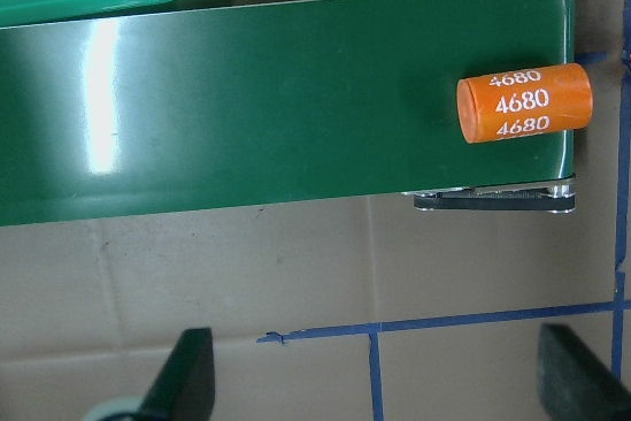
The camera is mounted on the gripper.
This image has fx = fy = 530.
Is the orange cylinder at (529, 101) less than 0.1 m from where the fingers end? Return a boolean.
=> false
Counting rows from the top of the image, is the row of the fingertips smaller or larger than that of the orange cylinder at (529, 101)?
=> larger
